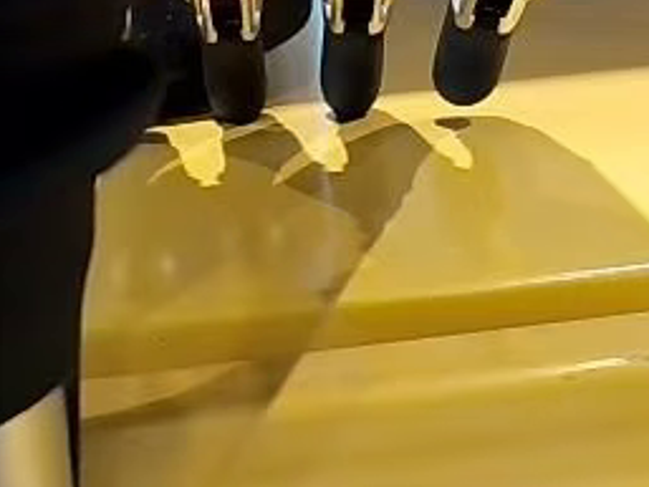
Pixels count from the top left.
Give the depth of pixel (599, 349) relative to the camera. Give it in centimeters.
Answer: Pixel (599, 349) sits about 8.4 cm away.
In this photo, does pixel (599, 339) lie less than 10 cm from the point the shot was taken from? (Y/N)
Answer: Y
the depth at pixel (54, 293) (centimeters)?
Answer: The depth is 5.9 cm.
